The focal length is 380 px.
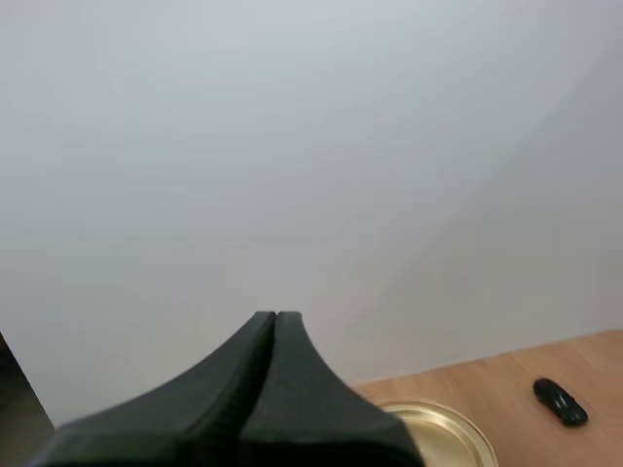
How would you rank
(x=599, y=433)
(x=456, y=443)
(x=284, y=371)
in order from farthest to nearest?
(x=599, y=433)
(x=456, y=443)
(x=284, y=371)

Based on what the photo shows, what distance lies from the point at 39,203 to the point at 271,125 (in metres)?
0.31

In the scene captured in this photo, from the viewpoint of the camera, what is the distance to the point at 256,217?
1.659ft

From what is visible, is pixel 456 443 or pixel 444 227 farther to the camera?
pixel 444 227

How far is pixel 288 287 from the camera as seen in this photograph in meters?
0.54

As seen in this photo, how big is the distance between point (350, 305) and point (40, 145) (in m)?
0.45

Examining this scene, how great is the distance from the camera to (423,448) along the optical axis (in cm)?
35.9

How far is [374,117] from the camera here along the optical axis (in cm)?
47.8

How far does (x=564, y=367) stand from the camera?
515mm

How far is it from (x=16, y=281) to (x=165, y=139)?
0.29 meters

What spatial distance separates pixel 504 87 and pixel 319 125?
23.9cm

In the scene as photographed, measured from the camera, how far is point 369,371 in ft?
1.90

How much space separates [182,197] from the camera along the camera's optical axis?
19.35 inches

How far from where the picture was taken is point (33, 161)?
1.524 feet

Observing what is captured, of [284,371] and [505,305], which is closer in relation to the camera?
[284,371]

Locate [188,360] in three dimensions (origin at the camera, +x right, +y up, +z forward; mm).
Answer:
(-193, -190, 560)

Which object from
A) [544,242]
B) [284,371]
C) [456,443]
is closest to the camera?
[284,371]

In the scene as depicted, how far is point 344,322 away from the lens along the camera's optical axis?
21.80 inches

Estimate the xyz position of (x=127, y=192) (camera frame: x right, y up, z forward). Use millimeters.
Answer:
(-246, 52, 485)

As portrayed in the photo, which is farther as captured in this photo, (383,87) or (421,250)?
(421,250)

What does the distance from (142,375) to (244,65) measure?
0.46 m

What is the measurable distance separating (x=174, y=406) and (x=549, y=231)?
22.95 inches

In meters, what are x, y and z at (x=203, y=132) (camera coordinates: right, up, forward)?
(-0.143, 0.125, 0.471)
